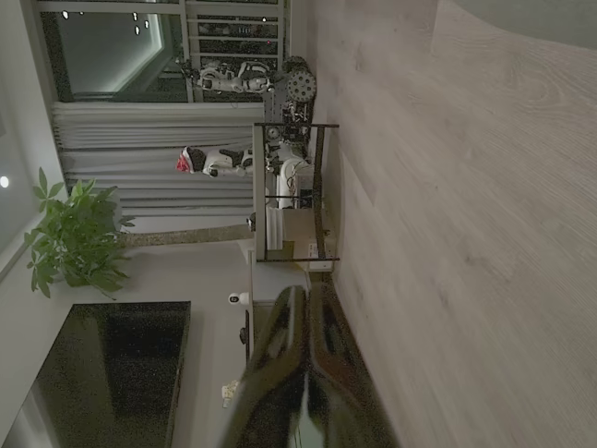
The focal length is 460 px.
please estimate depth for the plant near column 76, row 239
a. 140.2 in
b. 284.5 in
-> a
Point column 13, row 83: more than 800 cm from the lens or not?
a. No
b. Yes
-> a
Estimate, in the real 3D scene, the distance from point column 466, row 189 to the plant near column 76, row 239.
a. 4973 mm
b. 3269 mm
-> b
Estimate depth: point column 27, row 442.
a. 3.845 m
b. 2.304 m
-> b
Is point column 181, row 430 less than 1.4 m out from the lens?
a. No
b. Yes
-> a
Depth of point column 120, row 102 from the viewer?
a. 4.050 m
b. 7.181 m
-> a
